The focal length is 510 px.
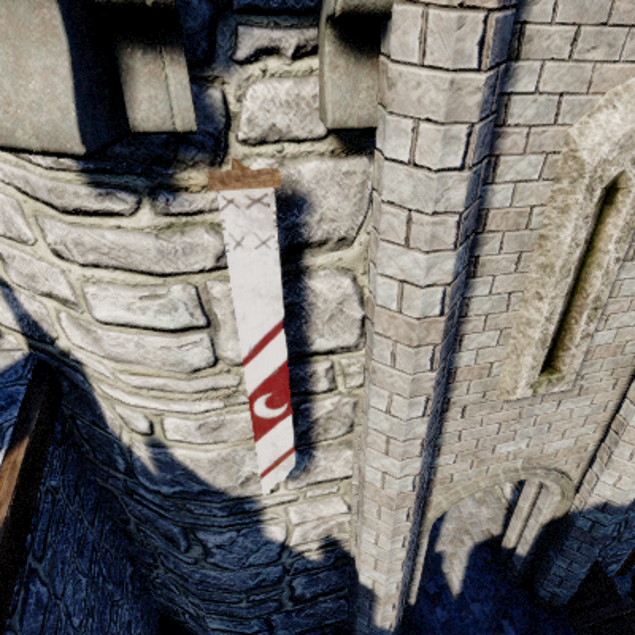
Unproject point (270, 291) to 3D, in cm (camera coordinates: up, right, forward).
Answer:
(15, -28, 338)

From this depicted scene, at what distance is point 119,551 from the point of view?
621cm

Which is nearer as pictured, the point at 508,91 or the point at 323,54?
the point at 323,54

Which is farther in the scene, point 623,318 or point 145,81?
point 623,318

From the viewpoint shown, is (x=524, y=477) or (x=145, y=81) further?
(x=524, y=477)

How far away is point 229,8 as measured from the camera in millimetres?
2743

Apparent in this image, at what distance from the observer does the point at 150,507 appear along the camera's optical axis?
5402 mm

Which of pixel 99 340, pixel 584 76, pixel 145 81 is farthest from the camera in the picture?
pixel 99 340

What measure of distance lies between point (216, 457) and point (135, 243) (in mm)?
2075

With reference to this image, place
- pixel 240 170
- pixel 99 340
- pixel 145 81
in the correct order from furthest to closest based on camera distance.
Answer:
1. pixel 99 340
2. pixel 240 170
3. pixel 145 81

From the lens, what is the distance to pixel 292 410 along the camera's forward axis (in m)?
4.41

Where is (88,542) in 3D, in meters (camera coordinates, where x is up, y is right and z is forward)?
(-2.25, -2.24, 5.24)

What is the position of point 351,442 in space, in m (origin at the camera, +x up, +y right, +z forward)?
(-1.21, 0.35, 4.80)

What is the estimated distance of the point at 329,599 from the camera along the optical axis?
6538 mm

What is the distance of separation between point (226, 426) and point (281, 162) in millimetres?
2251

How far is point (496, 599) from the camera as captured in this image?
745 cm

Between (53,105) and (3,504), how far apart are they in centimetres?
260

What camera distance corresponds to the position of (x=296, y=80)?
2.97m

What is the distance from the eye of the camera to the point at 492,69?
2574 mm

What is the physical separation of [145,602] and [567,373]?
6.20m

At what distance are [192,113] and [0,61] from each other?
785 millimetres

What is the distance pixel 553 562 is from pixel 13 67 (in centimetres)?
783

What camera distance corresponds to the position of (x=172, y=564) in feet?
19.9
